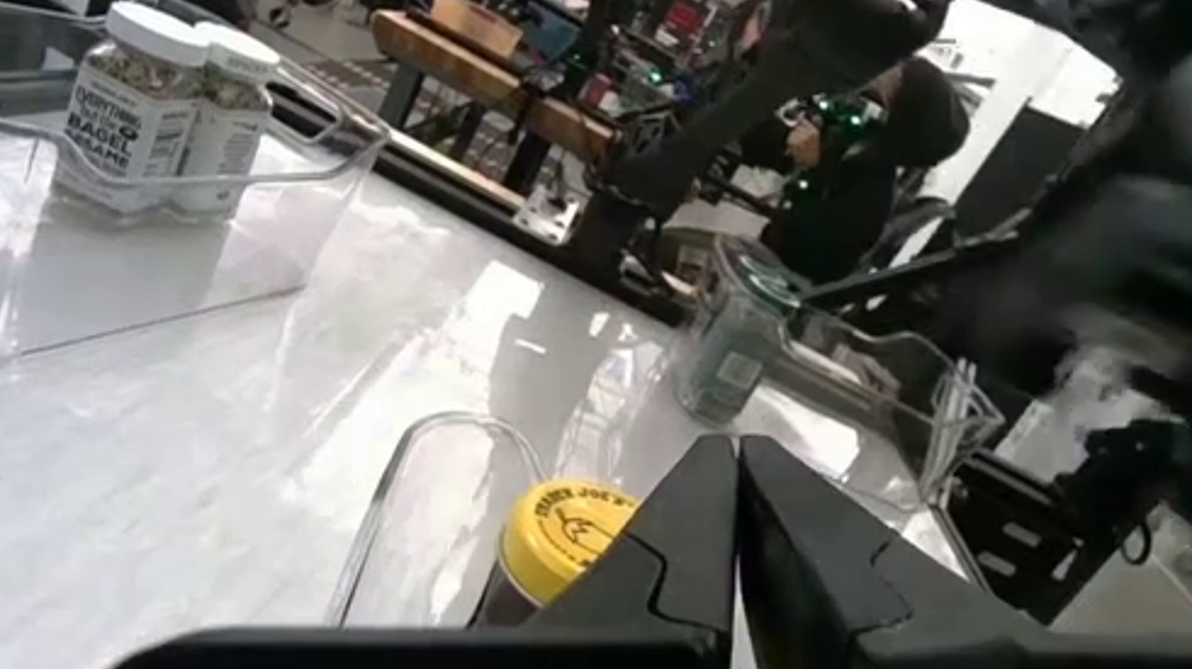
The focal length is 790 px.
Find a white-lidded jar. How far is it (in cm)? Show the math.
Position in the image: (137, 76)
Opposite edges: (101, 205), (162, 12)
Size in pixels = sqrt((162 - 101)**2 + (205 - 12)**2) = 202 px
Actual size ~ 10.7 cm
Depth = focal length * actual size / size in pixels = 790 * 10.7 / 202 = 41.8 cm
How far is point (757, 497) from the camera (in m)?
0.085
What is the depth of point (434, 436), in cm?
41.8
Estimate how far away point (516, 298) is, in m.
0.648
